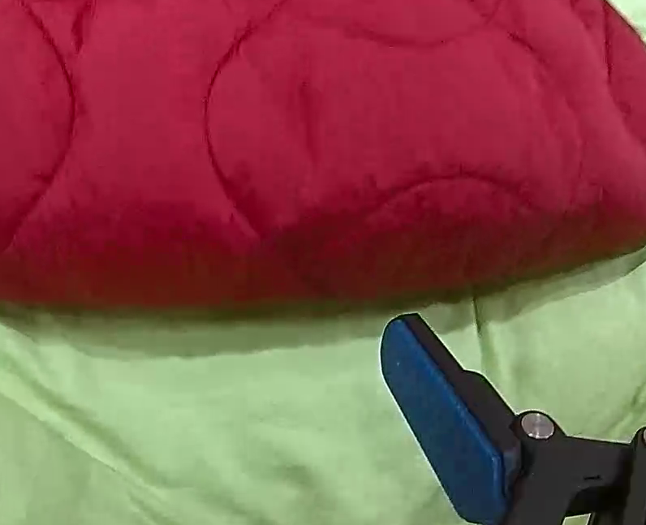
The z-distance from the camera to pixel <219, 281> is 21.2 centimetres.
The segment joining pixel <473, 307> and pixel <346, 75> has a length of 15.5 centimetres.
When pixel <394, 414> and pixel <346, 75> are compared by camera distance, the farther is pixel <394, 414>.
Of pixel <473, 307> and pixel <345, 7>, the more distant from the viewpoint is pixel <473, 307>.
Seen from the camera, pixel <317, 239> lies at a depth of 21.1 centimetres.
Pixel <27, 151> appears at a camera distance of 17.8 centimetres.
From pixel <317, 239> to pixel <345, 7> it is 12.7 centimetres.
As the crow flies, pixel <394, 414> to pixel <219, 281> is 11.7 centimetres.
